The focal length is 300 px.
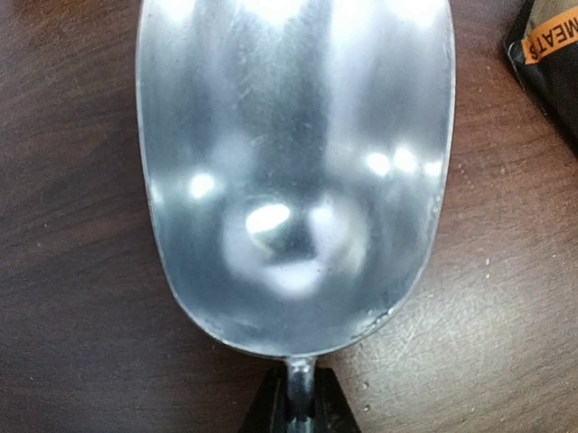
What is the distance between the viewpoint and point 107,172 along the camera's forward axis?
0.094m

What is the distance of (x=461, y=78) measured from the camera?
0.104 metres

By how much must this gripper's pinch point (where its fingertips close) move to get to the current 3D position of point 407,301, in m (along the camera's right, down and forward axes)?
(0.038, -0.026, 0.008)

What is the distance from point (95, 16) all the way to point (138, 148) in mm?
76

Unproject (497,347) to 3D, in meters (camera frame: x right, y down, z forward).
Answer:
(0.085, 0.052, 0.103)

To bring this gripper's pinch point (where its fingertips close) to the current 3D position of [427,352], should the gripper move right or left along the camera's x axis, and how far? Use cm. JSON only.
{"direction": "right", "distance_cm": 4.8}

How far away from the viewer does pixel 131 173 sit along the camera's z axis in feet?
0.312

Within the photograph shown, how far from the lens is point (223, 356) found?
9.6 cm

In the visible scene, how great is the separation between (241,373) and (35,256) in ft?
0.312

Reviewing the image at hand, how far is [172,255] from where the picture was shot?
0.087 m

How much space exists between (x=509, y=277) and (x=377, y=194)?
0.237 feet

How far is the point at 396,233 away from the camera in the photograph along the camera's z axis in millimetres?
90

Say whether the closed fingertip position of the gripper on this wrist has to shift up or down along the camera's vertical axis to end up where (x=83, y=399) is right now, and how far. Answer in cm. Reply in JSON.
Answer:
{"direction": "down", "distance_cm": 2.0}

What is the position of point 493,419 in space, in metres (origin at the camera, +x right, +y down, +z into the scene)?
(0.093, 0.092, 0.103)

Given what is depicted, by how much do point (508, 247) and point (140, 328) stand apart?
0.145 meters

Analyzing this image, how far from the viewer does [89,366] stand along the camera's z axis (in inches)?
3.64

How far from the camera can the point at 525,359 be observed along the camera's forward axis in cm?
10.4

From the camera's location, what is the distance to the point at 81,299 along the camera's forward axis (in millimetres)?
93

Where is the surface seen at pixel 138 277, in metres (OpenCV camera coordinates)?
(-0.055, 0.018, 0.095)

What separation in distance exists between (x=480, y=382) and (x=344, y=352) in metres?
0.066

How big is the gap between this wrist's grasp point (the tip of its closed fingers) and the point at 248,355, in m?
0.020
